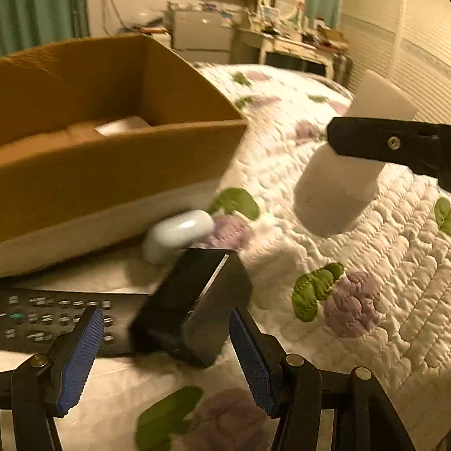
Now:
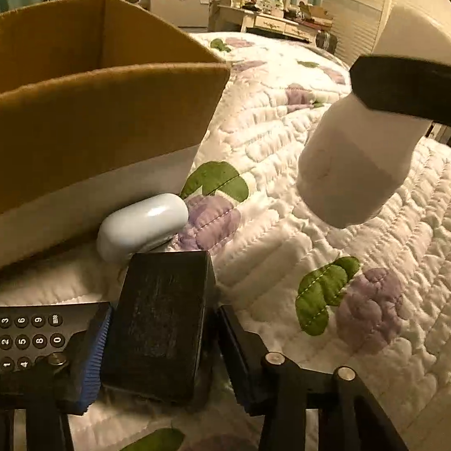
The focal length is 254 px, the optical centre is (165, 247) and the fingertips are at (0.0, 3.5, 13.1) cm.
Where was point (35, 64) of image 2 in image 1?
[84, 91]
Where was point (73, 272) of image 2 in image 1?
[121, 268]
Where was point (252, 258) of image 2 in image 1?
[259, 263]
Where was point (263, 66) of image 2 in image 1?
[277, 103]
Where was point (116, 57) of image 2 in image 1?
[154, 93]
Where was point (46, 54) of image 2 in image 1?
[93, 83]
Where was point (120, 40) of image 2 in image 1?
[160, 80]
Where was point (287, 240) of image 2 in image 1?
[287, 250]
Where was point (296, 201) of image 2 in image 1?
[296, 220]
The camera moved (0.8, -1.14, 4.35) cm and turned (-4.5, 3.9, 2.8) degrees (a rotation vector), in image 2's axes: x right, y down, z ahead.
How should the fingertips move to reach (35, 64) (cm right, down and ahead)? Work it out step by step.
Same point in image 1: (84, 91)
Lens distortion: too large to triangulate
Estimated depth ≈ 16.7 cm
Right of the camera ≈ -12.1 cm
Down from the camera ≈ -17.1 cm
From the fingertips = (right, down, depth) − fingertips = (-12.1, -17.1, 16.7) − (0.0, 3.5, 13.1) = (-12.1, -20.6, 3.6) cm
Is that point where the fingertips would close? no
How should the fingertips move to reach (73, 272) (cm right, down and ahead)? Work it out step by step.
Same point in image 1: (121, 268)
Lens distortion: too large to triangulate
Estimated depth ≈ 13.9 cm
Right of the camera ≈ -5.3 cm
Down from the camera ≈ 1.5 cm
From the fingertips = (right, down, depth) − fingertips = (-5.3, 1.5, 13.9) − (0.0, 3.5, 13.1) = (-5.3, -2.0, 0.8) cm
Is that point where the fingertips would close? no
